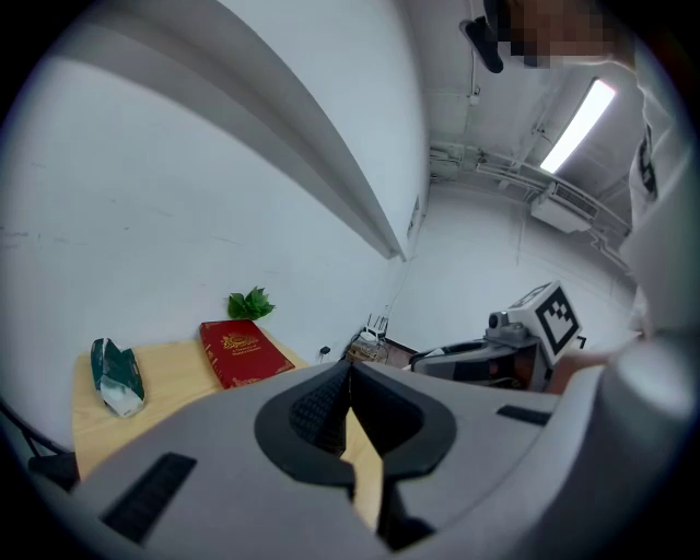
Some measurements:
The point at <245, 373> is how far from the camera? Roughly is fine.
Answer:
Approximately 12 inches
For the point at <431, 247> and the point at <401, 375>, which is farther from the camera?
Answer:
The point at <431, 247>
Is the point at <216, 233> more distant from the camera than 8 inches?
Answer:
Yes
